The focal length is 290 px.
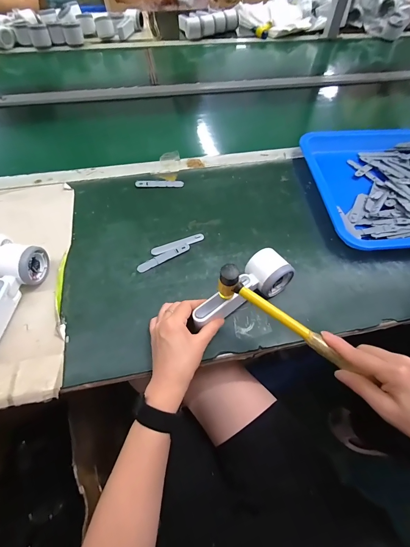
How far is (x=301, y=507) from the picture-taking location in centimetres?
38.1

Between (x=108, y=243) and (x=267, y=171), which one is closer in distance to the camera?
(x=108, y=243)

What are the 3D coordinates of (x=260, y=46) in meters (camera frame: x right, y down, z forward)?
(0.212, -0.867, 1.113)

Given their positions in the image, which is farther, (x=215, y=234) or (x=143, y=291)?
(x=215, y=234)

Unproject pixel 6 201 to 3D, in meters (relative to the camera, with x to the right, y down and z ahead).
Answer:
(-0.372, -0.135, 0.545)

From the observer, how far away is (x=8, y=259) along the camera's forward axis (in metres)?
0.425

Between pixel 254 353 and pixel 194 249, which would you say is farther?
pixel 194 249

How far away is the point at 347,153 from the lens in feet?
2.137

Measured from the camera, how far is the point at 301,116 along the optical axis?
1.351 metres

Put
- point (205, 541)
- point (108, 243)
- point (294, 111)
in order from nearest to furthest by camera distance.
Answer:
point (205, 541) → point (108, 243) → point (294, 111)

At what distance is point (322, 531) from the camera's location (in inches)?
14.24

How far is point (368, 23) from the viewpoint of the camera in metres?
1.096

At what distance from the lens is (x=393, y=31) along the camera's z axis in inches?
42.47

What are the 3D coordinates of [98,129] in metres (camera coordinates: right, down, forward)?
(-0.336, -0.450, 0.912)

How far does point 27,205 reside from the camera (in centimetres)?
54.1

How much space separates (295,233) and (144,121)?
730 mm

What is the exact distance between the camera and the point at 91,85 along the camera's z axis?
1.088 meters

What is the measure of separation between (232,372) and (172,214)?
0.302 m

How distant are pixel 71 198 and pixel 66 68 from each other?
2.539 ft

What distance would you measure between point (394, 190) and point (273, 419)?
18.89 inches

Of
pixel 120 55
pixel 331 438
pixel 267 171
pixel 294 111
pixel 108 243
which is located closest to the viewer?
pixel 108 243

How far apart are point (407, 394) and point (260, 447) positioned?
0.235 metres

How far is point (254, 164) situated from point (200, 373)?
17.60 inches
